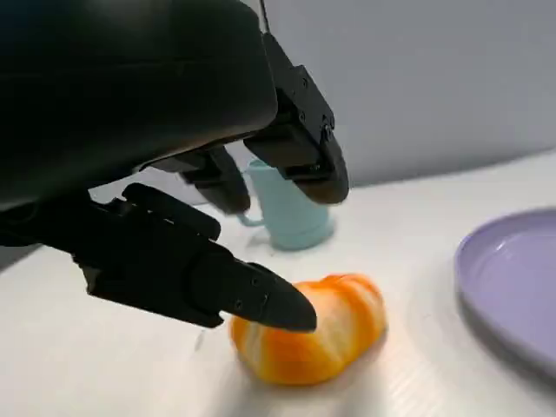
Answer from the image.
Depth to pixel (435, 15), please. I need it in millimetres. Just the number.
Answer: 450
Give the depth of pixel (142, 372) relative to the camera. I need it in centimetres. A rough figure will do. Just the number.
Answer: 26
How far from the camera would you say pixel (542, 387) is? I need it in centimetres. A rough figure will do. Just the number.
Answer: 18
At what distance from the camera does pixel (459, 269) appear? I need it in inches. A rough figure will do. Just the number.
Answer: 10
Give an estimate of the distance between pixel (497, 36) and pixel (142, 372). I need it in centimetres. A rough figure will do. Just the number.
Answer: 56
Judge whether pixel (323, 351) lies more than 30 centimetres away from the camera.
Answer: no
